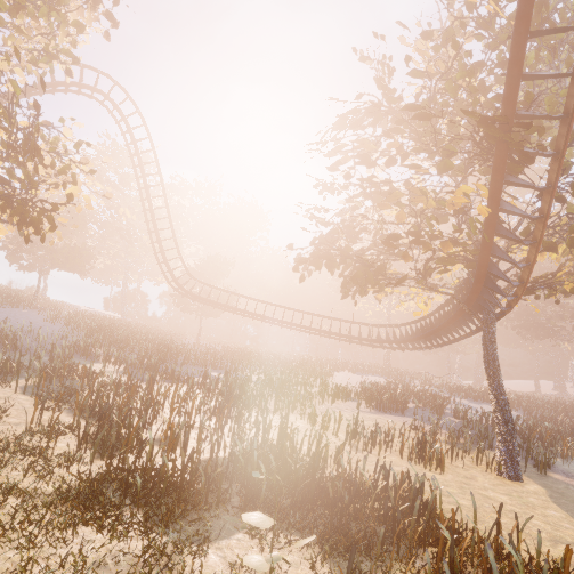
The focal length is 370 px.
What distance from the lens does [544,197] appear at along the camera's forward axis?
35.5 ft

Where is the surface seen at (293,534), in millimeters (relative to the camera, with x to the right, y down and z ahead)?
(136, 5328, 7675)

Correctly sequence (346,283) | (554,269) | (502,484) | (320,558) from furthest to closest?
(554,269)
(346,283)
(502,484)
(320,558)

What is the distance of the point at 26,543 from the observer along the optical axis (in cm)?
581

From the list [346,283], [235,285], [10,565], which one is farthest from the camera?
[235,285]

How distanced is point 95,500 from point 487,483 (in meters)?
12.6

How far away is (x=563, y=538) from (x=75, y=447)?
13.0 m

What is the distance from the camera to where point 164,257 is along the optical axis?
101 feet

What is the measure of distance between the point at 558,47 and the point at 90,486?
64.6 feet

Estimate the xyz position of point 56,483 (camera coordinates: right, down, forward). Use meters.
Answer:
(-5.08, 4.33, 7.72)

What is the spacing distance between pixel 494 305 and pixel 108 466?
15.4 meters

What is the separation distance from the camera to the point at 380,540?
23.7 ft

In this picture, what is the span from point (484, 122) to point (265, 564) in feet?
36.0

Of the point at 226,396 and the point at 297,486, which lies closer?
the point at 297,486

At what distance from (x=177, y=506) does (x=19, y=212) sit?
9996 millimetres

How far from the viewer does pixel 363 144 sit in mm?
13841

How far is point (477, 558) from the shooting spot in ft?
23.4

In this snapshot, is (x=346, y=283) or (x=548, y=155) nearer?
(x=548, y=155)

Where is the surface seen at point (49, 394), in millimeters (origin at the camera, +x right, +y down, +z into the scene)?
(-8893, 4025, 13226)

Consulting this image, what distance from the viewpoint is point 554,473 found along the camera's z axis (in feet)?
51.0

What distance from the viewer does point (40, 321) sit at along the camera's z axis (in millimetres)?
30164

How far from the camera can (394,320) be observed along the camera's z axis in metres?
77.6

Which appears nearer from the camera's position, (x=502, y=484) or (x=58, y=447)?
(x=58, y=447)
